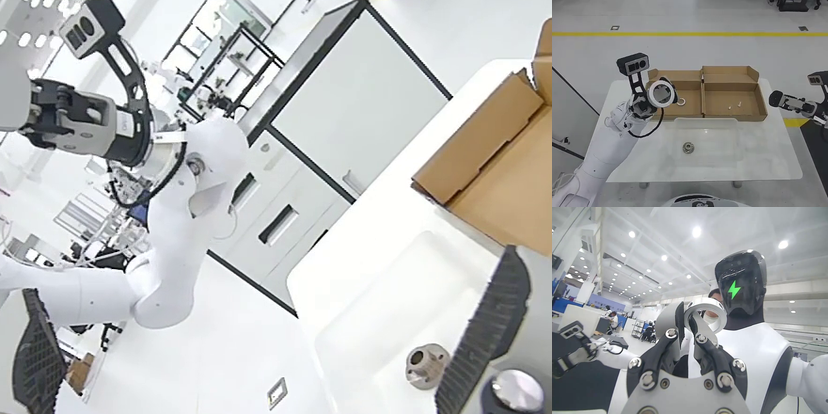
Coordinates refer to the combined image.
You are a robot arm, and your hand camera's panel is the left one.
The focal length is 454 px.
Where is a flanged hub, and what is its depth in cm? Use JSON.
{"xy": [427, 361], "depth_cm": 50.0}
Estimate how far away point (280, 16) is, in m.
5.355
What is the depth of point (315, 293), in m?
0.887
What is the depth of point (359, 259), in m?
0.814
